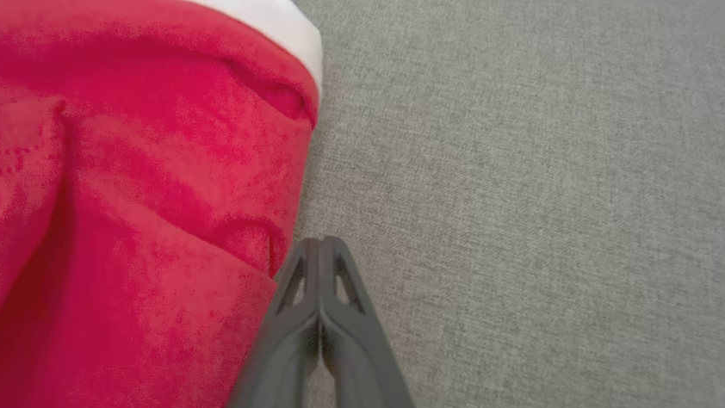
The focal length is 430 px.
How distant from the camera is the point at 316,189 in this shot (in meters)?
0.149

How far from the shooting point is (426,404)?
118 mm

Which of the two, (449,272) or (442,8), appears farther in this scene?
(442,8)

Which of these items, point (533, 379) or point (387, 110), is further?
point (387, 110)

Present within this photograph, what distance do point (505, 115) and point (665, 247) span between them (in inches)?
2.78

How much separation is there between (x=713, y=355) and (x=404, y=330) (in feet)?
0.307

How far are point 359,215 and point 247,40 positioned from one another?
6.4cm

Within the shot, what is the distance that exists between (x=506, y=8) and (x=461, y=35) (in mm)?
30

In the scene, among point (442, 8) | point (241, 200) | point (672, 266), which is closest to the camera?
point (241, 200)

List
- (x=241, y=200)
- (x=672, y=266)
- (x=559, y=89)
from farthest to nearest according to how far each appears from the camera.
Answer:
1. (x=559, y=89)
2. (x=672, y=266)
3. (x=241, y=200)

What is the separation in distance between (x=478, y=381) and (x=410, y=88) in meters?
0.112

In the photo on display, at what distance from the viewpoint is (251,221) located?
11.9cm

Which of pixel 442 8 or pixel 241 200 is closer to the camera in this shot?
pixel 241 200

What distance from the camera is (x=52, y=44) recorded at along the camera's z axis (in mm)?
118

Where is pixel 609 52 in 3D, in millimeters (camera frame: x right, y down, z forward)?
(103, -64, 187)

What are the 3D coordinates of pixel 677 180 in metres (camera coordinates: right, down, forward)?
(0.112, -0.008, 0.155)

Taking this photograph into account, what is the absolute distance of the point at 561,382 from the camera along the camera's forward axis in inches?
4.80

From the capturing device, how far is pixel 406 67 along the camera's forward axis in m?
0.179

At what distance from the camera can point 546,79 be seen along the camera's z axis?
0.178m

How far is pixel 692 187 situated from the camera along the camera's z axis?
0.505 feet

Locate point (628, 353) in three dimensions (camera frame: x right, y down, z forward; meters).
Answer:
(0.080, 0.045, 0.126)

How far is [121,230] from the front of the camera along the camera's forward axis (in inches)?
4.43

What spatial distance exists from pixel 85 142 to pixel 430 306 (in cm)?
11.4
